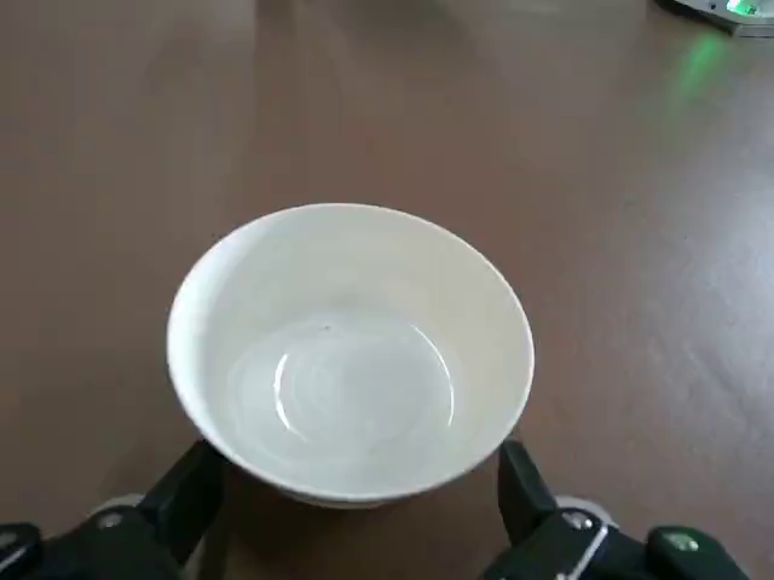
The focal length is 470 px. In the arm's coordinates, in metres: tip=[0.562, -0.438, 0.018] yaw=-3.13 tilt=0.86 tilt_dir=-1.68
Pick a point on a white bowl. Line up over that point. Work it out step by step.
White bowl: pixel (351, 351)
Spot straight below the gripper: (361, 465)
Gap right in the image ≈ -0.006 m
Gap up in the image ≈ 0.048 m
Image right, in the arm's axes = (cos(yaw), sin(yaw)) = (cos(-3.13), sin(-3.13)) = (-1.000, -0.012)
Image up, in the arm's axes = (-sin(yaw), cos(yaw)) = (0.012, -1.000)
Move = gap right · image right + gap up · image up = -0.006 · (-1.000, -0.012) + 0.048 · (0.012, -1.000) = (0.007, -0.048) m
New position = tip + move = (0.562, -0.438) + (0.007, -0.048) = (0.569, -0.486) m
Length of the move = √(0.007² + (-0.048)²) = 0.049 m
Lined up before moving (within 0.02 m)? 0.049 ≥ 0.02, so no
